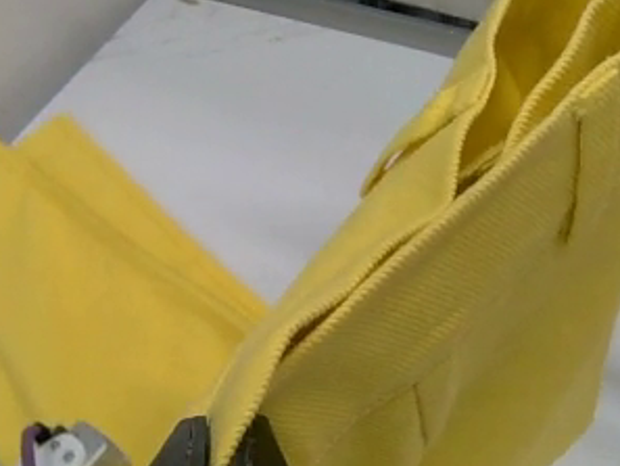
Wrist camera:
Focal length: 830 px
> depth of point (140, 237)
73.8 cm
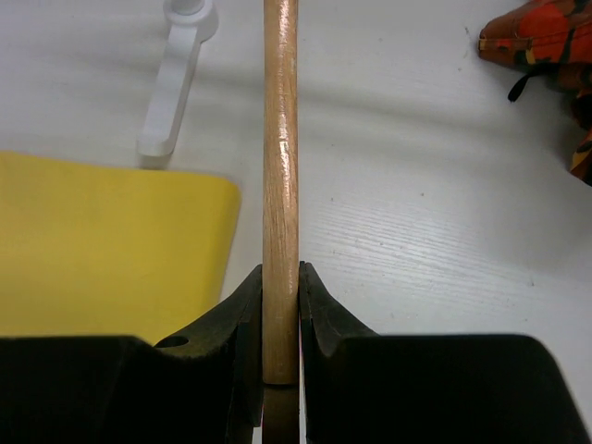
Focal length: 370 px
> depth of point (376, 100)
38.4 cm
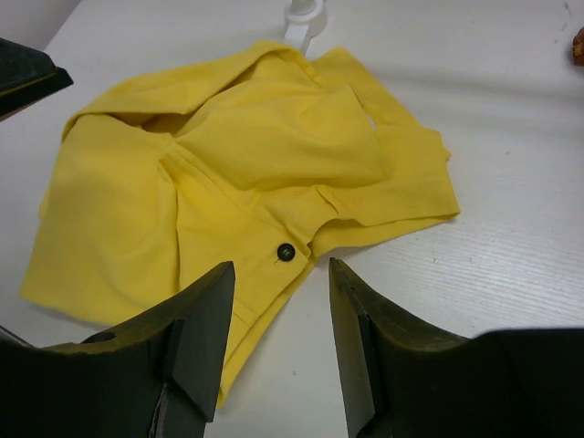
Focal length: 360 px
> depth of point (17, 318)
44.2 cm
